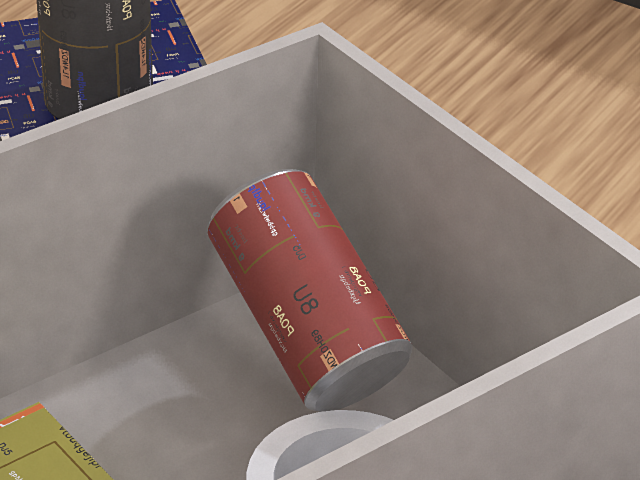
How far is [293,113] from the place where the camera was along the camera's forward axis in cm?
113.7

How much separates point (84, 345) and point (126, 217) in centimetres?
8.6

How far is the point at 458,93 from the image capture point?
1.379 metres

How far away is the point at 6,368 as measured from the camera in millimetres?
1099

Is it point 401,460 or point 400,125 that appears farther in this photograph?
point 400,125

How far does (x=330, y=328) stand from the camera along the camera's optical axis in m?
1.007

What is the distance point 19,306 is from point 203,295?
134 mm

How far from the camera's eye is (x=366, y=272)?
103.9 cm

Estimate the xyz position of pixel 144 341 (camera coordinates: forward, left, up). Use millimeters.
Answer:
(1152, 105, -61)

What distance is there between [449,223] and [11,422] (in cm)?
26.7

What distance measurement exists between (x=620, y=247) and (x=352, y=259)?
151mm

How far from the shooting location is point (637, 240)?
4.093 ft

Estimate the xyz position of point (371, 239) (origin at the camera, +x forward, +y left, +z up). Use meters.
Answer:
(1.150, -0.031, 0.000)

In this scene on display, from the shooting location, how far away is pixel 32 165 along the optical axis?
1032 millimetres

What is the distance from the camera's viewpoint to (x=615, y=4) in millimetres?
1483

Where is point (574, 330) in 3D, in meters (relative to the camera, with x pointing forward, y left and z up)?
(0.911, -0.121, -0.043)

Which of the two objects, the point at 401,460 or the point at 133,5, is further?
the point at 133,5

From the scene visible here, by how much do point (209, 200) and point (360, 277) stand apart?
0.141 m

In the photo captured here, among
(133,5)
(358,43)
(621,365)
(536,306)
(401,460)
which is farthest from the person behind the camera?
(358,43)

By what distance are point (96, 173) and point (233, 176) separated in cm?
10.0

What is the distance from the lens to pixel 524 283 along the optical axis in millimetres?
1036

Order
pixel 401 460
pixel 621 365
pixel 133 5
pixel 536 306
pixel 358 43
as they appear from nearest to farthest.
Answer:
pixel 401 460 < pixel 621 365 < pixel 536 306 < pixel 133 5 < pixel 358 43

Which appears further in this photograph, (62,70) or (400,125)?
(62,70)
